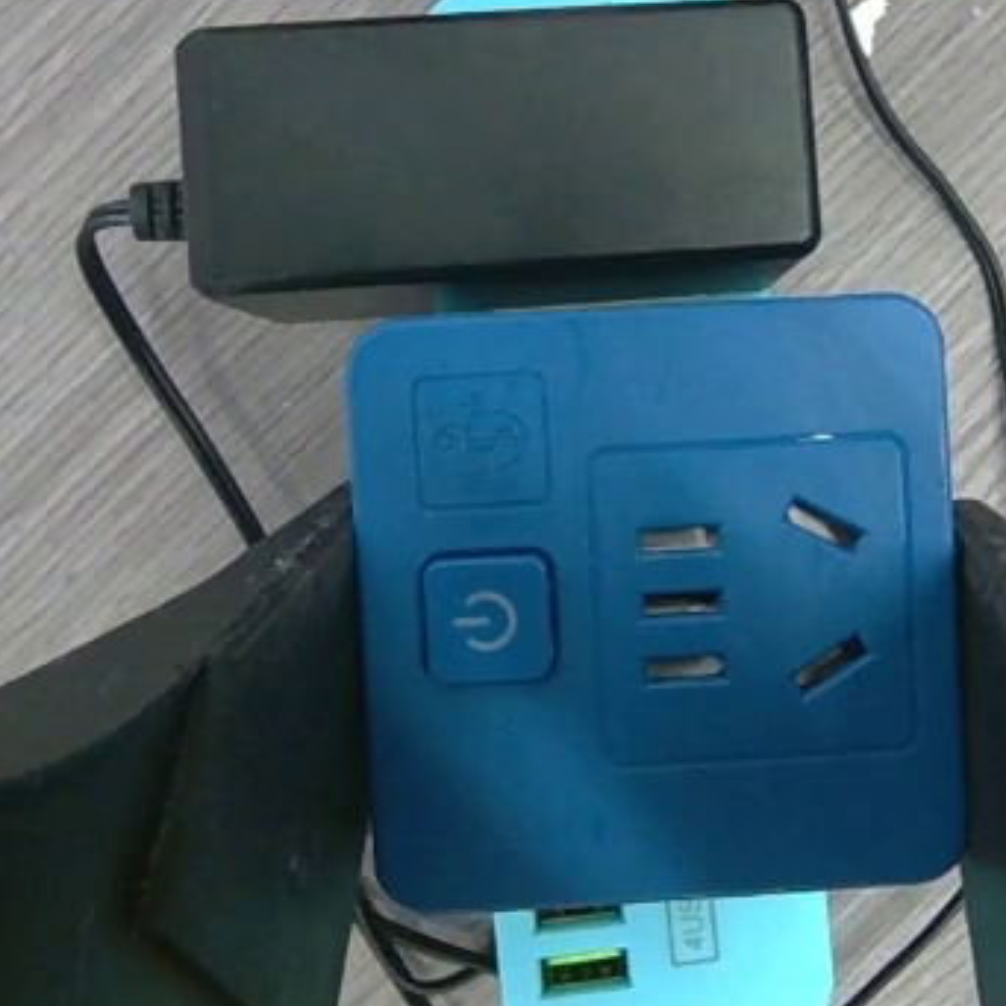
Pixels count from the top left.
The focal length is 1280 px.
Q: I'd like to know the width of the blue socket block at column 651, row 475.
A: To fit around the blue socket block at column 651, row 475, the fingers should spread 58 mm.
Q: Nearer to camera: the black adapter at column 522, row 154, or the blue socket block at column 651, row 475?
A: Checking the black adapter at column 522, row 154 against the blue socket block at column 651, row 475, the one with less depth is the blue socket block.
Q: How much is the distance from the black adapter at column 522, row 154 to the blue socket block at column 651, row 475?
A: Taking depth into account, the black adapter at column 522, row 154 and the blue socket block at column 651, row 475 are 44 mm apart.
